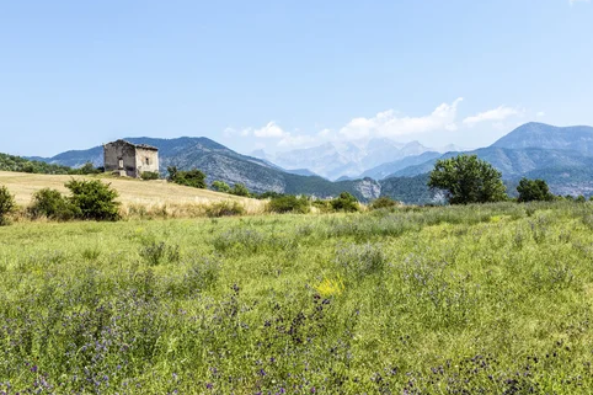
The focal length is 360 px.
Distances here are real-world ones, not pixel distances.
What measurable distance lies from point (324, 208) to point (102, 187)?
65.0 ft

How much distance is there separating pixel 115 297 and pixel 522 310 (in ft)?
23.1

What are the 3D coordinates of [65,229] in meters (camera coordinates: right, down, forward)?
(-12.13, 1.71, 19.23)

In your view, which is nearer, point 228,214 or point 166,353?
point 166,353

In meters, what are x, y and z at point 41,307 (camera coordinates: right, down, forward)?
(-4.49, 1.94, 6.44)

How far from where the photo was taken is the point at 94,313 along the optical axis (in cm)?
557

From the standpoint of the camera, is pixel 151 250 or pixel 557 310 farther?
pixel 151 250

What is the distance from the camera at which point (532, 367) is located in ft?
12.5

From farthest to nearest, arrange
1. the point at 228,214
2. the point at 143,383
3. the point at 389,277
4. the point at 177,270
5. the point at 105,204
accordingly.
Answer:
the point at 228,214 > the point at 105,204 > the point at 177,270 > the point at 389,277 > the point at 143,383

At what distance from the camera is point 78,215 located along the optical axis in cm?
2531

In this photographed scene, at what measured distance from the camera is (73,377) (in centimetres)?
396

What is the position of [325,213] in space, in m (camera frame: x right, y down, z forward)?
(2.61, 1.46, 31.41)

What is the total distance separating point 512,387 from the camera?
317cm

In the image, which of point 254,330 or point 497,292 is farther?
point 497,292

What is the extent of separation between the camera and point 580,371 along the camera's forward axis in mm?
3804

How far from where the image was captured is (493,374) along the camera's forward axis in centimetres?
372

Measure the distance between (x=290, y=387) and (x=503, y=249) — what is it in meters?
7.68

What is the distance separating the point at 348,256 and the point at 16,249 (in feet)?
37.7

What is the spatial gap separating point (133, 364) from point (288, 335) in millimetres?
1978

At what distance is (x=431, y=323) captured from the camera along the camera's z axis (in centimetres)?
539

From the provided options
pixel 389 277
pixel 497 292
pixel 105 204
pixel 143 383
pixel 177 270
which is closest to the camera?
pixel 143 383

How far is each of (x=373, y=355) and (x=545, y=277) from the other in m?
4.38

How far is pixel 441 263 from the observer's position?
26.6 feet
